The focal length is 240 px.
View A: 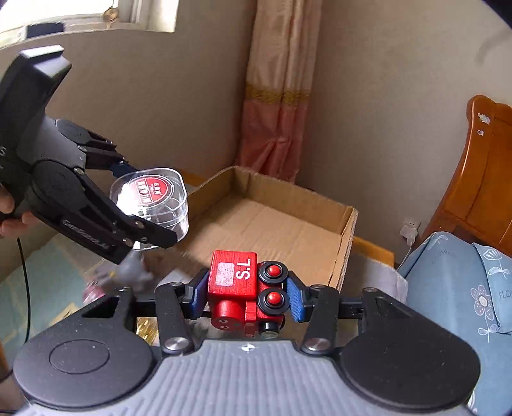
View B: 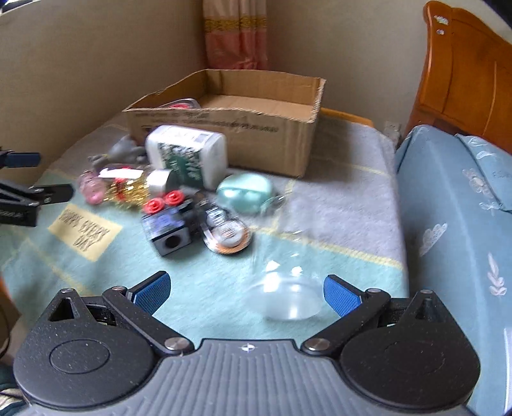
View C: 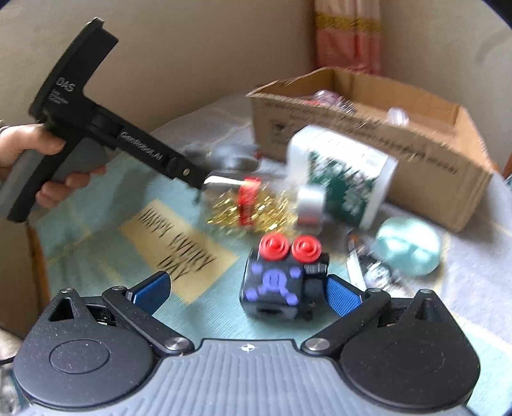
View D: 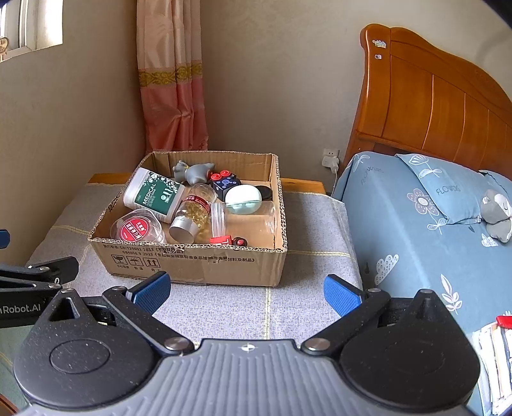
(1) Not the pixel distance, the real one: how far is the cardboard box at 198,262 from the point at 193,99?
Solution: Looks like 760 mm.
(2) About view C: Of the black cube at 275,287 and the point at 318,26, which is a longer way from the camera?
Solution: The point at 318,26.
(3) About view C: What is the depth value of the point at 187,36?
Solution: Its depth is about 371 mm.
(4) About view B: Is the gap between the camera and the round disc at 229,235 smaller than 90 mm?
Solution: No
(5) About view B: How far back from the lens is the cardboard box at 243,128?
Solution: I'd say 250 mm.
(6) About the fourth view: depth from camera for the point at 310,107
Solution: I'd estimate 1037 mm.
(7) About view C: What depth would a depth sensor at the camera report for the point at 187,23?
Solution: Roughly 352 mm.
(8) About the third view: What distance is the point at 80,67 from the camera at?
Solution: Roughly 113 mm from the viewpoint.
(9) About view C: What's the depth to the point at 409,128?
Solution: Roughly 150 mm from the viewpoint.
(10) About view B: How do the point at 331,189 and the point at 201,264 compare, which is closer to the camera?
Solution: The point at 201,264.
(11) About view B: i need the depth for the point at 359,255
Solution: Roughly 210 mm from the viewpoint.
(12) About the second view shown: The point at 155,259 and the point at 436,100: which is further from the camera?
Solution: Probably the point at 436,100.
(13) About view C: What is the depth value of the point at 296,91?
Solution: Depth: 293 mm.
